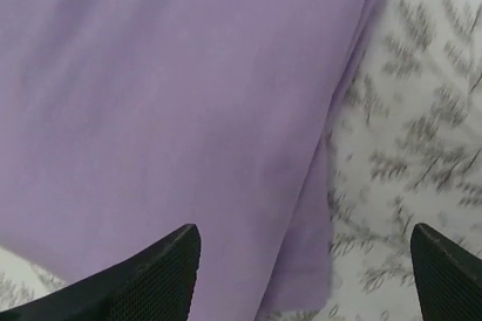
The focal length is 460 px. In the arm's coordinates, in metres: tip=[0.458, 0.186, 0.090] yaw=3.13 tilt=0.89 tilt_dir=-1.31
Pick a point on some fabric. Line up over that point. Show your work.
Fabric: pixel (148, 52)
Going straight down, the gripper lands at: (356, 210)
Error right in the picture ≈ -0.114 m
Error up in the picture ≈ 0.084 m
Picture right, in the arm's axes = (cos(yaw), sin(yaw)) = (cos(3.13), sin(3.13)) = (-1.000, 0.012)
Picture up, in the arm's axes = (-sin(yaw), cos(yaw)) = (-0.012, -1.000)
Move = error right · picture right + error up · picture up = -0.114 · (-1.000, 0.012) + 0.084 · (-0.012, -1.000) = (0.113, -0.085) m
New position = tip + move = (0.458, 0.186) + (0.113, -0.085) = (0.571, 0.101) m
Length of the move = √(0.113² + (-0.085)²) = 0.141 m
Lined up before the move (within 0.02 m)? 0.141 ≥ 0.02, so no
